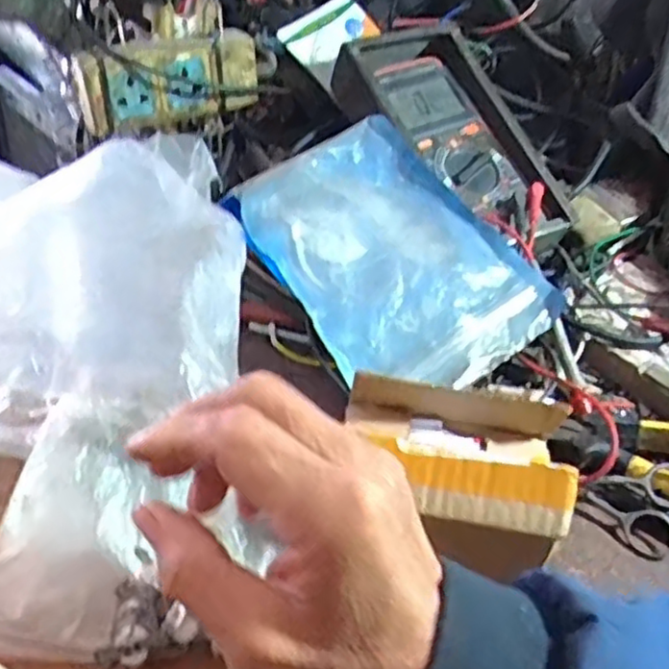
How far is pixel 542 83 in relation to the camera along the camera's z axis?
855 millimetres

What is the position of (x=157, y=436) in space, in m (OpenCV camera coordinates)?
(-0.059, 0.034, 0.236)

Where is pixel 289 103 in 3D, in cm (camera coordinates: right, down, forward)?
(-4.2, -21.5, 66.5)

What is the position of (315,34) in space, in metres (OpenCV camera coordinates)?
(-0.017, -0.267, 0.637)

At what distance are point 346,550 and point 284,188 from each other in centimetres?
33.3

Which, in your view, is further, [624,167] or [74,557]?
[624,167]

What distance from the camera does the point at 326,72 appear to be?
0.623 m

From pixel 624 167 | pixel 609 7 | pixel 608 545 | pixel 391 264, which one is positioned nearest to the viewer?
pixel 608 545

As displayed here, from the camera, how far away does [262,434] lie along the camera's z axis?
0.739 ft

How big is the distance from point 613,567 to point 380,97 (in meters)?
0.378

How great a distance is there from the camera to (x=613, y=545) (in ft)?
1.281

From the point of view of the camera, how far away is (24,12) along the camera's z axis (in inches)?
18.42

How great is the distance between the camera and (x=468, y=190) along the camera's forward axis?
560 millimetres

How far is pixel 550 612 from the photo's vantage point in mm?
249

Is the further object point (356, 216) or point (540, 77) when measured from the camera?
point (540, 77)

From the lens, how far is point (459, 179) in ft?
1.832

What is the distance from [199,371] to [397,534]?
154 mm

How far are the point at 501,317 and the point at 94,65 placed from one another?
1.098 feet

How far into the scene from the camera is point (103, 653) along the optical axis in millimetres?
300

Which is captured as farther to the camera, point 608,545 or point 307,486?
point 608,545

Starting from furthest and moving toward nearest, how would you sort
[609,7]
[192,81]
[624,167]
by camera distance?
1. [609,7]
2. [624,167]
3. [192,81]

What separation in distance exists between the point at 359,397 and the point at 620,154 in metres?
0.491
